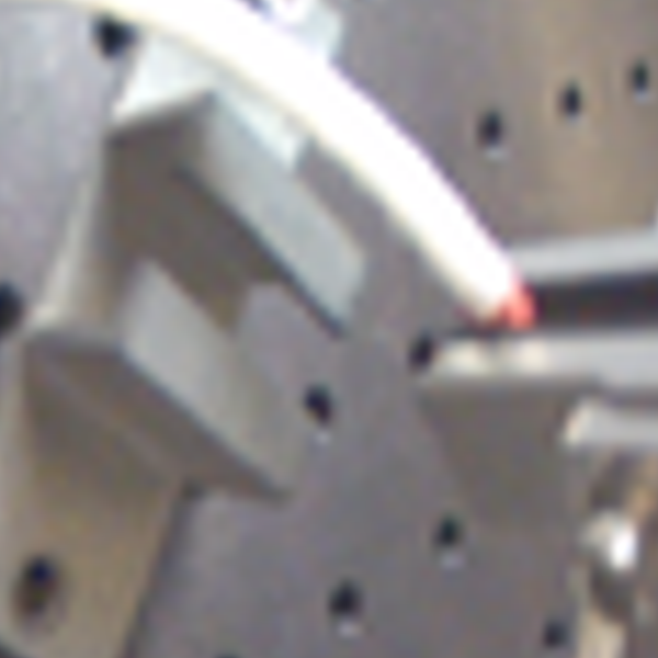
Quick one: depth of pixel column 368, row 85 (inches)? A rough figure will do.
Roughly 7 inches
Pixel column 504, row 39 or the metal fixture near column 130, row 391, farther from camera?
Pixel column 504, row 39
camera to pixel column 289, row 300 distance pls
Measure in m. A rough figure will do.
Roughly 0.18 meters
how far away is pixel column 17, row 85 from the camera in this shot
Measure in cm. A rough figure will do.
Roughly 15 centimeters
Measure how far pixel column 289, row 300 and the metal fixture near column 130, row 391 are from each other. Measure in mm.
Roughly 44 millimeters
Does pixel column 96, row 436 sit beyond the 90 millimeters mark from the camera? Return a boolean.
True
